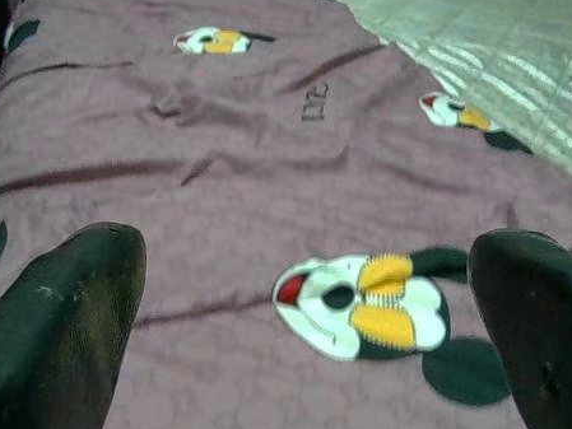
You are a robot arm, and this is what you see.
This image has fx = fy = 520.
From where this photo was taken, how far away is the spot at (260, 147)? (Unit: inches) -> about 18.3 inches
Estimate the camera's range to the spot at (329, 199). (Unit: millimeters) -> about 416 millimeters
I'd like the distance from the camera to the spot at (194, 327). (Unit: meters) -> about 0.302 meters
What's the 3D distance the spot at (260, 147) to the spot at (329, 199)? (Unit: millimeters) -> about 90 millimeters
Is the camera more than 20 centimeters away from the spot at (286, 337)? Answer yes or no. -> yes
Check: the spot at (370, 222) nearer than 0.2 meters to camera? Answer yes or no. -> no
